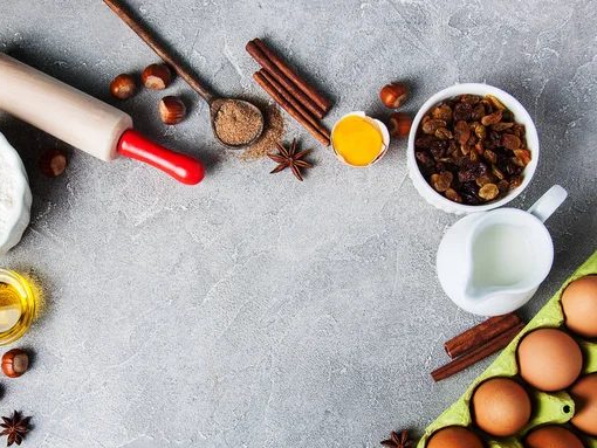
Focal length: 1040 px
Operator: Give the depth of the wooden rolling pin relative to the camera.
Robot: 75.5cm
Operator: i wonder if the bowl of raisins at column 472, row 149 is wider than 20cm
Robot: no
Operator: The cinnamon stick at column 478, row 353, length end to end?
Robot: 7.7cm
